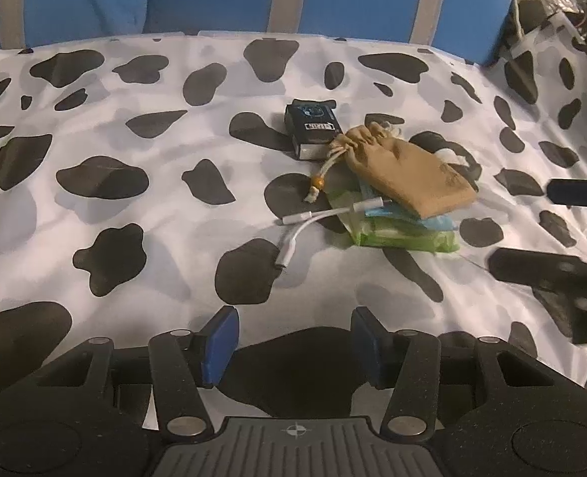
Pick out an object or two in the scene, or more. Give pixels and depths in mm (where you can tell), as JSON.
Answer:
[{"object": "white adapter cable", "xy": [295, 218]}, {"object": "small black box", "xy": [311, 127], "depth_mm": 360}, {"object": "cow-print sheet", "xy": [98, 136], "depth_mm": 311}, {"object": "tan drawstring pouch", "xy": [408, 176], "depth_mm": 300}]

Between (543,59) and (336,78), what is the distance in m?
0.39

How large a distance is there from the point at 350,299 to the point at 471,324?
104 mm

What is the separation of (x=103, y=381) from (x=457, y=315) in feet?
0.88

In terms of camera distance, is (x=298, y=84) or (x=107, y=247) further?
(x=298, y=84)

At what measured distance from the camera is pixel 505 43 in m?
0.53

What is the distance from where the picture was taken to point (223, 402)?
0.682ft

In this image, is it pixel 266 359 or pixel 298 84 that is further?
pixel 298 84

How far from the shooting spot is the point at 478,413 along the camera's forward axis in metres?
0.06

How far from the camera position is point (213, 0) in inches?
16.75

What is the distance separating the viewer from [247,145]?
36.2 cm

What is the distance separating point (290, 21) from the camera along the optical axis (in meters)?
0.46

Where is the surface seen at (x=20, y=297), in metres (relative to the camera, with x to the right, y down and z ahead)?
(-0.190, 0.042, 0.207)

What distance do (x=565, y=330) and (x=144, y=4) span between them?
0.64 m

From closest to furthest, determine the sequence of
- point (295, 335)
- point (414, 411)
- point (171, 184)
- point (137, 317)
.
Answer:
point (414, 411), point (137, 317), point (295, 335), point (171, 184)

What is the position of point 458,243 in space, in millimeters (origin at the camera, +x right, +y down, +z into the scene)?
(150, 5, 315)

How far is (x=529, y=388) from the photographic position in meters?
0.06

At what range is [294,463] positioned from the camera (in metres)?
0.05
